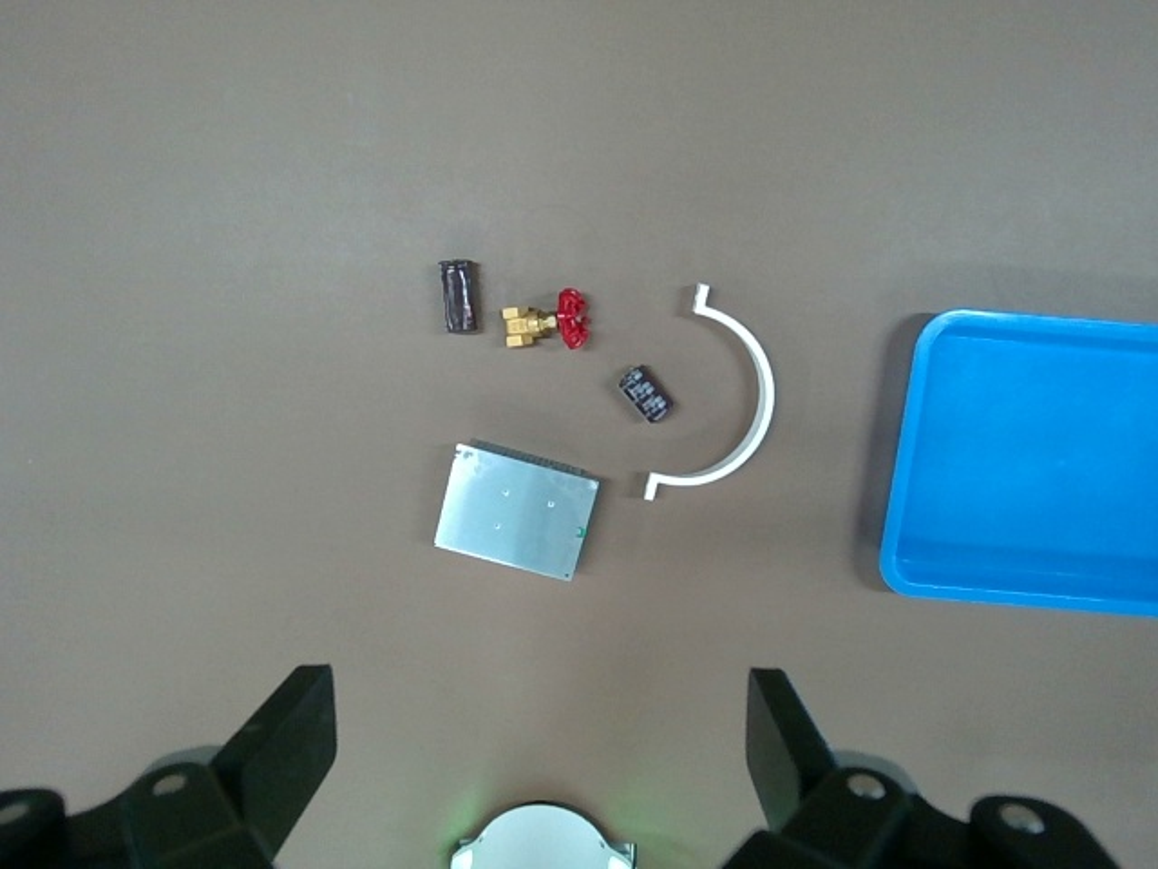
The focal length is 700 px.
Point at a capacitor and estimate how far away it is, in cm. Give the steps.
Position in the image: (460, 297)
Edges: (458, 259), (464, 333)
Apparent size = sqrt((464 - 458)^2 + (333 - 259)^2) = 74 px
Real size: about 6.4 cm
Distance = focal length * real size / apparent size = 700 * 6.4 / 74 = 60.5 cm
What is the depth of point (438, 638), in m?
0.696
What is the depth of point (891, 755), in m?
0.711
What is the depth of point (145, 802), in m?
0.100
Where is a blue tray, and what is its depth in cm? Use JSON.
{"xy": [914, 435], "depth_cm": 62.1}
